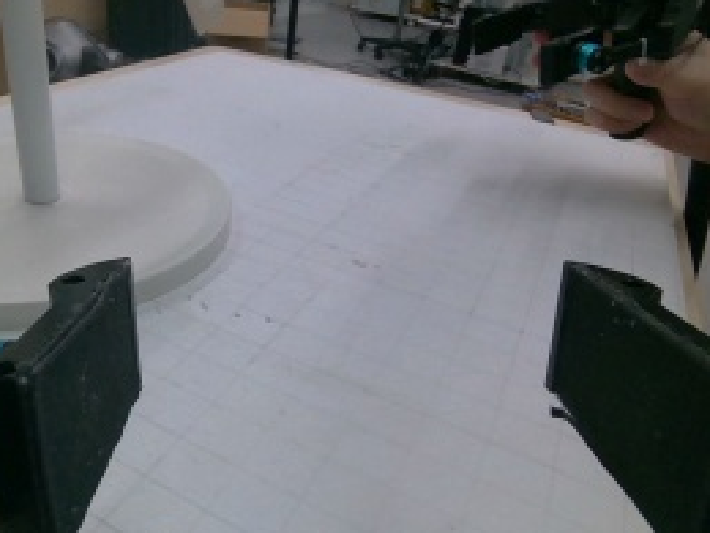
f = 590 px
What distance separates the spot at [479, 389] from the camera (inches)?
9.9 inches.
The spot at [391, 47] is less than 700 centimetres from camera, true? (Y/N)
Y.
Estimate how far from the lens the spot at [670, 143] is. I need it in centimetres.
45.0 centimetres.
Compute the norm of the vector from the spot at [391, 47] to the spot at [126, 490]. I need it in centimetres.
376.1 centimetres.
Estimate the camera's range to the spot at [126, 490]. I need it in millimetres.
180 millimetres.
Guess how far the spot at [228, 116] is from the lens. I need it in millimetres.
501 millimetres.
